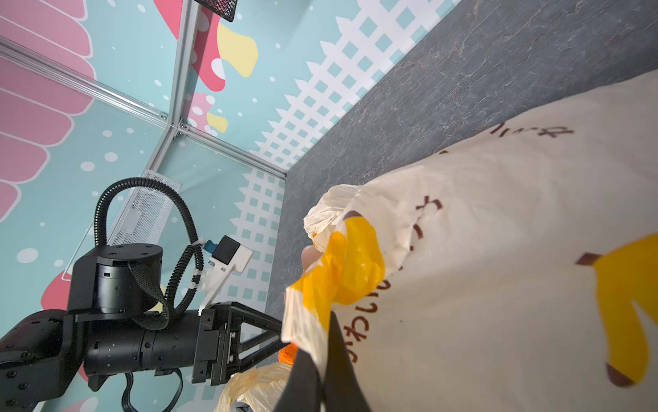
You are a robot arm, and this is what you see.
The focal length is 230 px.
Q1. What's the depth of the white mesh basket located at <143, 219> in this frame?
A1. 23.2 inches

